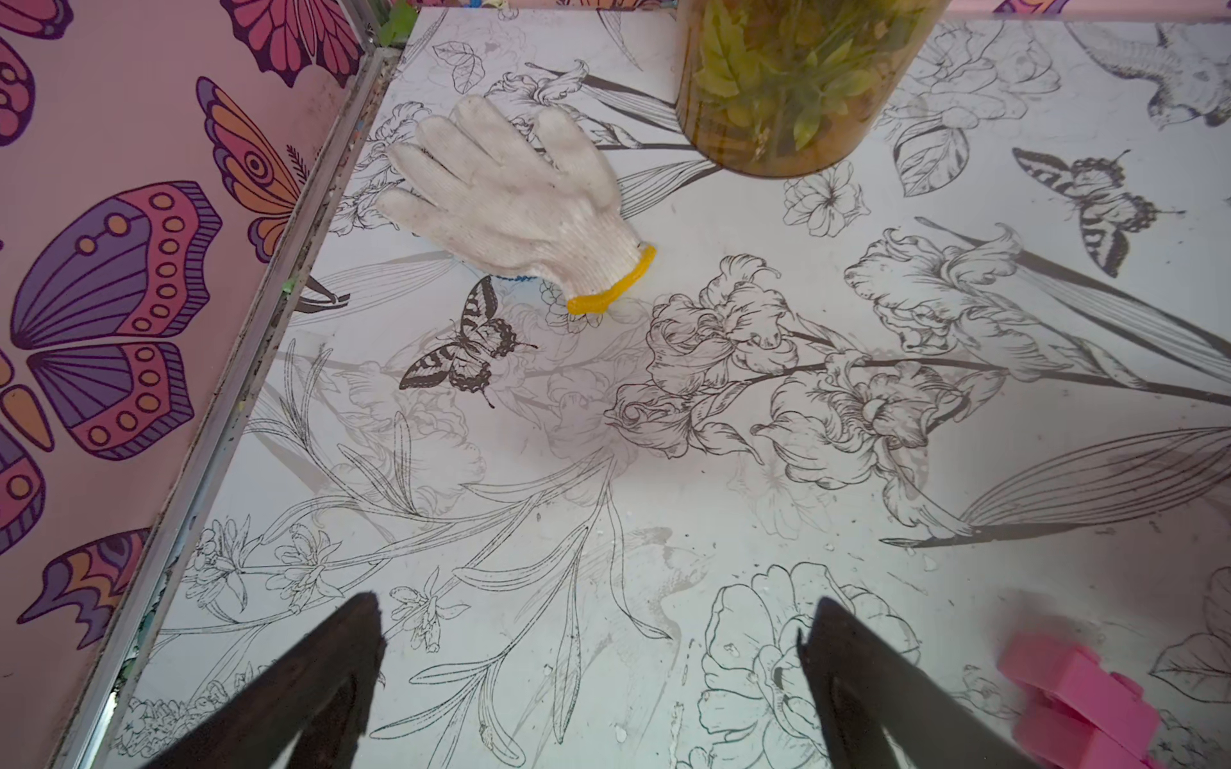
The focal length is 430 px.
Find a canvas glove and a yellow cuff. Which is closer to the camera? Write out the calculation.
Canvas glove: pixel (519, 214), depth ≈ 30.4 cm
Yellow cuff: pixel (596, 302), depth ≈ 26.8 cm
Comparison: 26.8 < 30.4
Answer: yellow cuff
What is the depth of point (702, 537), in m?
0.235
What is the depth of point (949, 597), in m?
0.214
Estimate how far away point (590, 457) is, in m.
0.255
